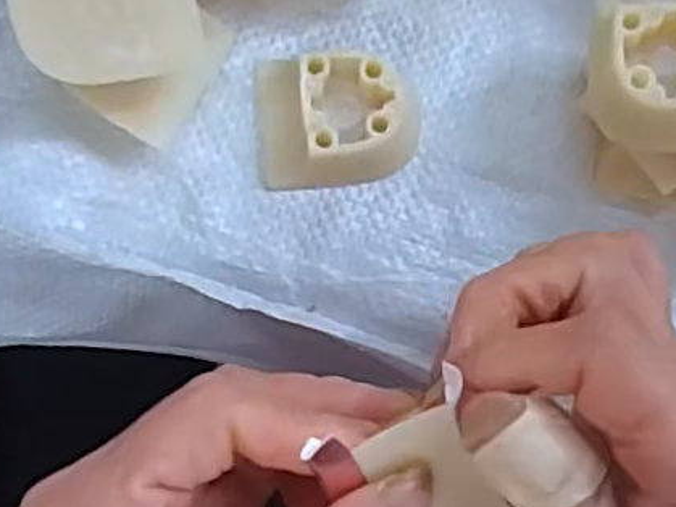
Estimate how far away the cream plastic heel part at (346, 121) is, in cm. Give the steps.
Endpoints: (256, 121), (419, 121)
Real span ≈ 4.7 cm
Span in the image = 419 - 256 = 163 px
Focal length ≈ 940 px
Distance = focal length × real span / span in the image = 940 × 4.7 / 163 = 27.1 cm
